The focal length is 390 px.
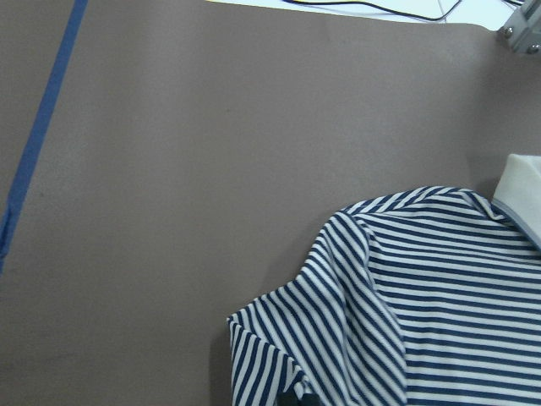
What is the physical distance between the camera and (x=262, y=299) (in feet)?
0.750

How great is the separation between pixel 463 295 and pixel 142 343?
0.631ft

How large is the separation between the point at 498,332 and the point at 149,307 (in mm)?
206

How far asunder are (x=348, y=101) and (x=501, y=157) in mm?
125

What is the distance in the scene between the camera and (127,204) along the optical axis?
0.246 meters

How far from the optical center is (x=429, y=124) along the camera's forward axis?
30.7 centimetres

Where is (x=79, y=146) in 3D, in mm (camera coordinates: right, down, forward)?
(-127, -39, 260)

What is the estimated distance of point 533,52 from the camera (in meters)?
0.335

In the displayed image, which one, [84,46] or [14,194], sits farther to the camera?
[84,46]

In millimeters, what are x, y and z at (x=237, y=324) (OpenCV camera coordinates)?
(-18, 65, 215)

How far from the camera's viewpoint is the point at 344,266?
239 millimetres

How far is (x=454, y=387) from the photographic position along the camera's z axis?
0.217m

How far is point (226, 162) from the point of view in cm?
26.9

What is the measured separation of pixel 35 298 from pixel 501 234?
290 mm

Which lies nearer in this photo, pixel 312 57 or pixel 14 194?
pixel 14 194

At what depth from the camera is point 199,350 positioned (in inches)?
8.38

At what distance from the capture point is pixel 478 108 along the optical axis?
0.322 metres

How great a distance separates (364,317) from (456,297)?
2.46 inches

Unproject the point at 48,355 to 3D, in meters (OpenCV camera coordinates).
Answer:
(-0.115, 0.078, 0.203)

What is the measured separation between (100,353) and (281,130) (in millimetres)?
183

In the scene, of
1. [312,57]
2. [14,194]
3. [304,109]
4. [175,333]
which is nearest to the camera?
[175,333]

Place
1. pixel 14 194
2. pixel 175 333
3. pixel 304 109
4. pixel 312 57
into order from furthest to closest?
1. pixel 312 57
2. pixel 304 109
3. pixel 14 194
4. pixel 175 333

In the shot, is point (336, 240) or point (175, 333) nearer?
point (175, 333)
